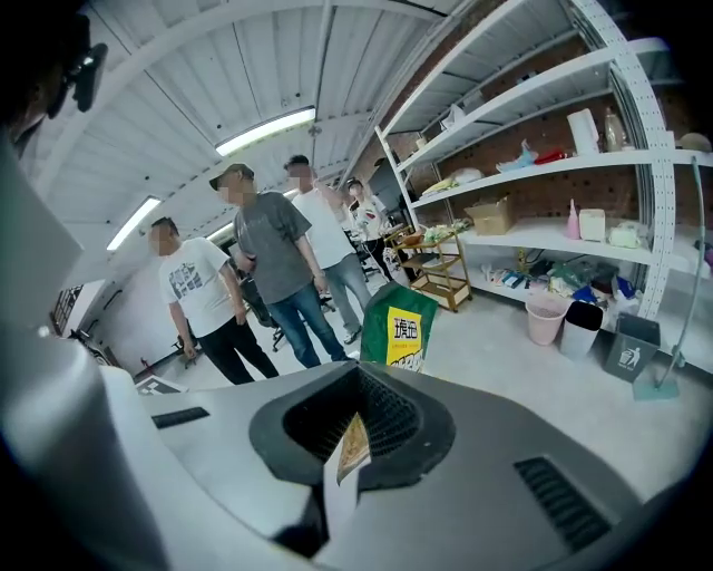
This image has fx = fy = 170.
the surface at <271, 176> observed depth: 3.24 m
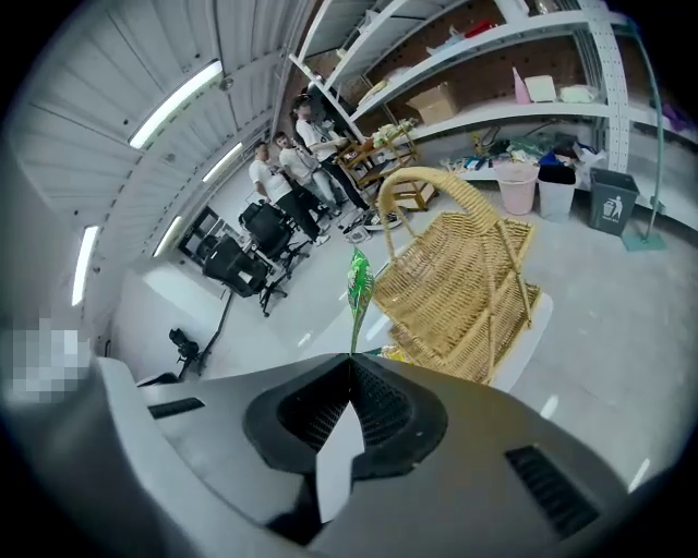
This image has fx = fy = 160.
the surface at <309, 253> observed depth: 2.46 m
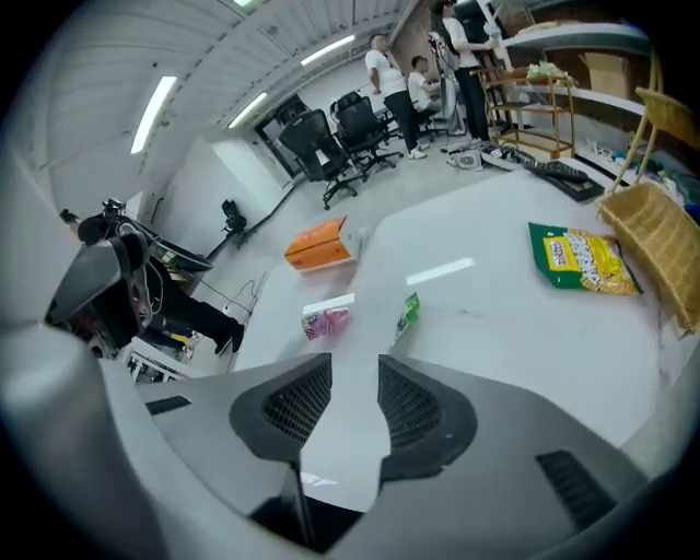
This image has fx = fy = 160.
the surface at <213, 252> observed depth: 4.17 m
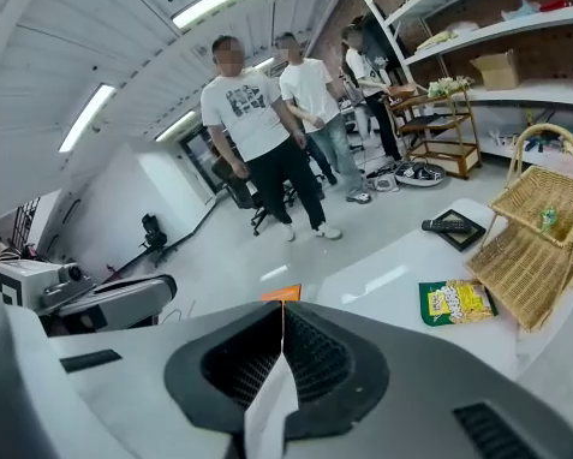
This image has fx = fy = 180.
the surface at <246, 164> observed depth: 1.21 m
